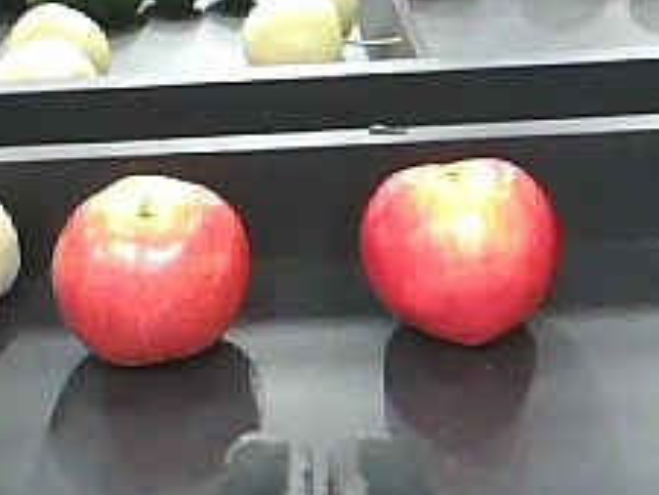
breadth of the apple @ (150, 270) = 97 mm
